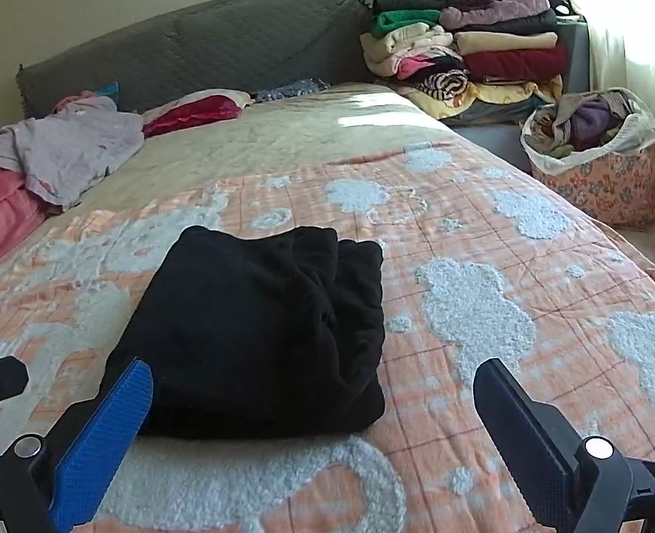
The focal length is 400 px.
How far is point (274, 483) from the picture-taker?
0.727 feet

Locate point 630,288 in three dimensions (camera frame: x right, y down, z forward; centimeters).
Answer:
(29.1, 2.4, 30.3)

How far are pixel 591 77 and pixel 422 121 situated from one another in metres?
1.130

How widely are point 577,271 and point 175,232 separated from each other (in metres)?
0.538

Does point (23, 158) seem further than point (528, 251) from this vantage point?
Yes

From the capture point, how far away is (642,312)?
0.277 meters

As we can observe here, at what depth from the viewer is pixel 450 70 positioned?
147.3 centimetres

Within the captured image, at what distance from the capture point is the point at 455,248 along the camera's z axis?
0.421m

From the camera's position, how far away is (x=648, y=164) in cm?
104.5

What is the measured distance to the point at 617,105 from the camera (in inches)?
43.45

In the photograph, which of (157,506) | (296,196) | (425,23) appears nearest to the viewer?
(157,506)

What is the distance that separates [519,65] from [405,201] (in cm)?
136.0

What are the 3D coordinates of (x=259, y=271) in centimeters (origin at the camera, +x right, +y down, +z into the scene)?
(-5.9, 0.4, 34.5)

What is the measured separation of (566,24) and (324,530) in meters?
2.004

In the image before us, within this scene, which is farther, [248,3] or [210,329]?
[248,3]

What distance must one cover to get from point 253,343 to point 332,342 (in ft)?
0.188

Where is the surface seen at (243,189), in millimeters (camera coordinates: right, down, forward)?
(-153, -140, 712)

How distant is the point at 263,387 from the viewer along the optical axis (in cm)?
23.6

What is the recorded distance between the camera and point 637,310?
11.12 inches

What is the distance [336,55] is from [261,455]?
2058 millimetres

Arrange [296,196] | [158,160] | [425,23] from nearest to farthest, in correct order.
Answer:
[296,196]
[158,160]
[425,23]

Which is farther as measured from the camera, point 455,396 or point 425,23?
point 425,23

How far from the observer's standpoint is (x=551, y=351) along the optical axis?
0.897 ft
